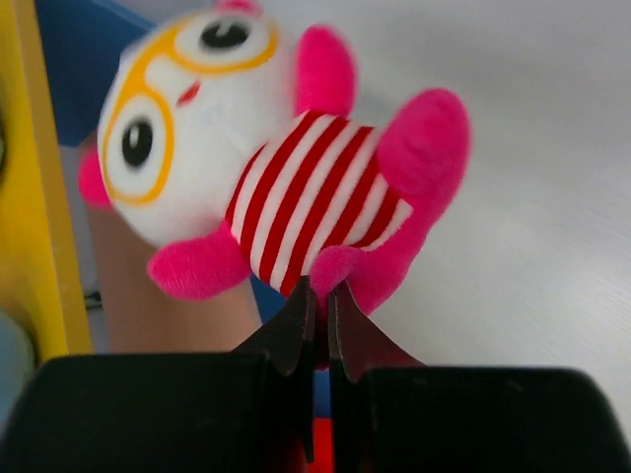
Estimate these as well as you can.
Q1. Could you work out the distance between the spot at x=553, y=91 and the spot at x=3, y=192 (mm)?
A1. 408mm.

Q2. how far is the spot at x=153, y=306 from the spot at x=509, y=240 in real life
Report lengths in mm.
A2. 329mm.

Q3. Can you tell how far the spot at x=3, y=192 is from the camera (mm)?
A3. 231mm.

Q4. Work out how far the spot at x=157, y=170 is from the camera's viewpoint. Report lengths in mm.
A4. 166mm.

